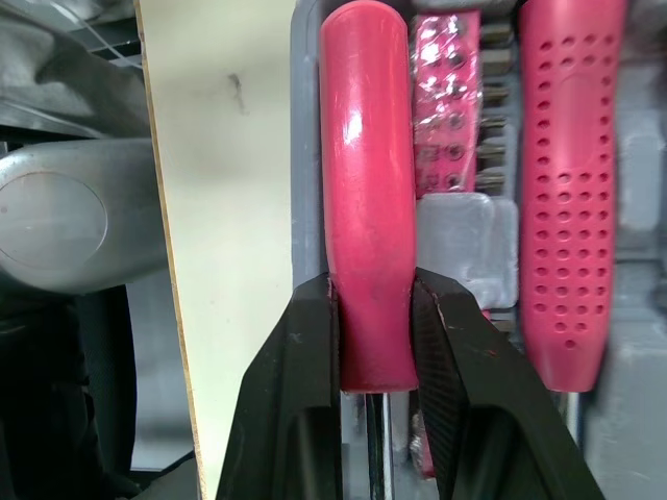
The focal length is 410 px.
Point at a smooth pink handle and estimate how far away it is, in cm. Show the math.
Pixel: (365, 85)
Edges: (325, 198), (414, 194)
Span in the image = sqrt((414 - 325)^2 + (198 - 194)^2) = 89 px
Physical span: about 2.0 cm
Depth = focal length * physical span / span in the image = 410 * 2.0 / 89 = 9.2 cm
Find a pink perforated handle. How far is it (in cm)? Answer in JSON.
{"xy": [570, 36], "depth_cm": 9.7}
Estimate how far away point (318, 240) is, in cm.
11.2
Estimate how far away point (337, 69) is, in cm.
8.8
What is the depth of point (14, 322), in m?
0.22
